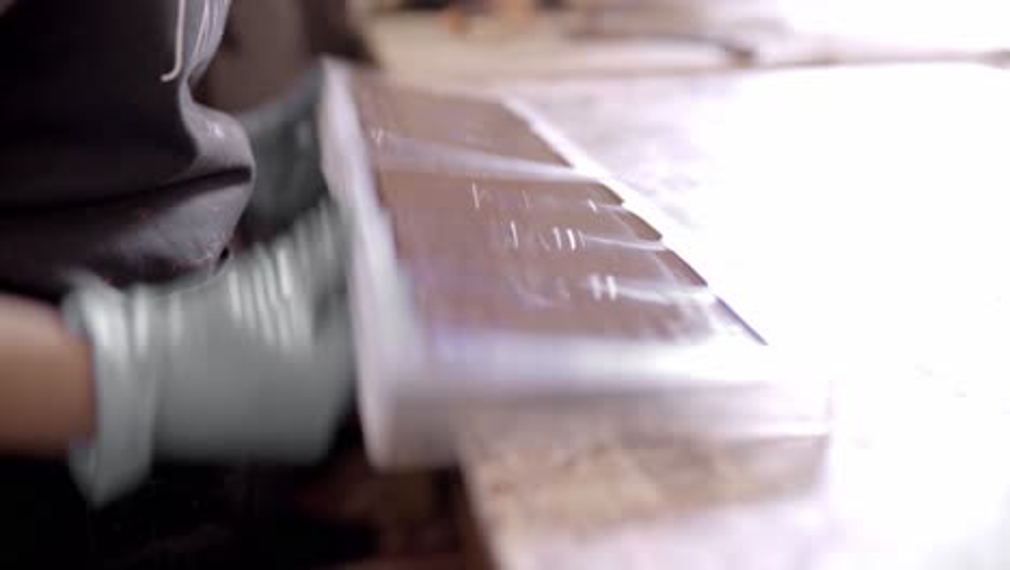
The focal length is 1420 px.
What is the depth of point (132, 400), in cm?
58.1
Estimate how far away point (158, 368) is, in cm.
59.3
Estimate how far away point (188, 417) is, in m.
0.605
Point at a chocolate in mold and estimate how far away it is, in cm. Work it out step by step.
Position in the image: (568, 305)
Edges: (417, 296), (745, 331)
Apparent span = √((745 − 417)² + (331 − 296)²) = 330 px
Actual span ≈ 14.0 cm
Distance = focal length × actual span / apparent span = 1420 × 14.0 / 330 = 60.2 cm
